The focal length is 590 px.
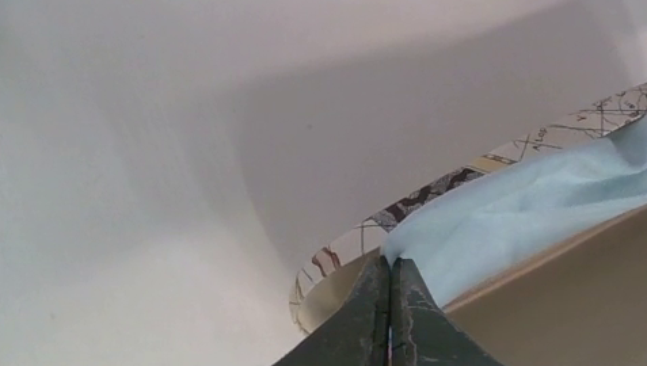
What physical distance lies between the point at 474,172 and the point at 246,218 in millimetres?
86

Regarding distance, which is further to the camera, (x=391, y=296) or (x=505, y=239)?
(x=505, y=239)

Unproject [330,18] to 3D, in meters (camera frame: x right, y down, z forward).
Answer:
(0.003, -0.059, 0.215)

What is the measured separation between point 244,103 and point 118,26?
0.05 meters

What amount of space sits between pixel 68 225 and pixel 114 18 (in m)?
0.07

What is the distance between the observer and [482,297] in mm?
205

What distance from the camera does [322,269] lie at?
166mm

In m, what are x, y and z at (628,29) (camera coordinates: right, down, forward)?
(0.122, -0.062, 0.222)

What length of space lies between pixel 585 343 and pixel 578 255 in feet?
0.12

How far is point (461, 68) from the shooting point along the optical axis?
218 millimetres

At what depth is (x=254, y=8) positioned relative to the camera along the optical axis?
0.701 ft

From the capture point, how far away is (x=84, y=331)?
211 mm

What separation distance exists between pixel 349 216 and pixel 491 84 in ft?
0.24

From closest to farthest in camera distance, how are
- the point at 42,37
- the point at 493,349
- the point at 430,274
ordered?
1. the point at 430,274
2. the point at 493,349
3. the point at 42,37

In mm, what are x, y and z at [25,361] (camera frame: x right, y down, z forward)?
(-100, 61, 209)

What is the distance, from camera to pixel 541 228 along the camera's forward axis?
0.17 m

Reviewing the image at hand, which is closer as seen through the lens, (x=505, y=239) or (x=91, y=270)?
(x=505, y=239)

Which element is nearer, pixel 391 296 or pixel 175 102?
pixel 391 296

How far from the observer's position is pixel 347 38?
0.21 m

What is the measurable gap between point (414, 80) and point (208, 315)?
0.11 m

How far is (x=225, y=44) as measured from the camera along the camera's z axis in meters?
0.21

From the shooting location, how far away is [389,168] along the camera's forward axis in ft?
0.71

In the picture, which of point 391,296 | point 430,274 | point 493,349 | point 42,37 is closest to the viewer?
point 391,296
